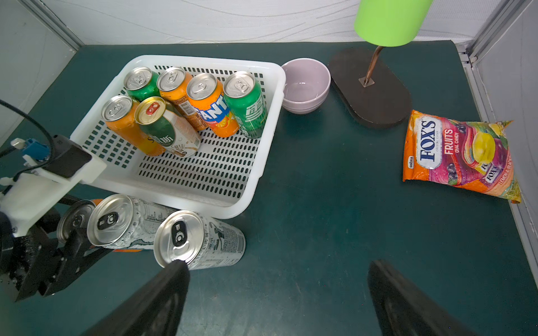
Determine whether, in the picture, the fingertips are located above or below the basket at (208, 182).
below
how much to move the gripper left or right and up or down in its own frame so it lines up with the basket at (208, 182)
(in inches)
left: 5.3 in and down: 4.4 in
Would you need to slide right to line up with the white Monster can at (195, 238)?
no
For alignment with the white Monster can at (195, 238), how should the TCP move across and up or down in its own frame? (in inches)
left: 3.3 in and down: 2.5 in
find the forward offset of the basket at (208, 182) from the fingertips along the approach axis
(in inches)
10.2 in
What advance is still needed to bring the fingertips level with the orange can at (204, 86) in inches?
11.0 in
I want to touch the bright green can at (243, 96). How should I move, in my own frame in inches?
left: 2.0 in, up: 1.7 in and forward: 10.0 in
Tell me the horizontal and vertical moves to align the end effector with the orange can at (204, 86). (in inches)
left: 4.8 in and up: 2.2 in
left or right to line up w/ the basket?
left
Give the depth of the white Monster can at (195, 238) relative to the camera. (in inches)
7.7 in
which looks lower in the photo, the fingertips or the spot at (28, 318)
the spot at (28, 318)
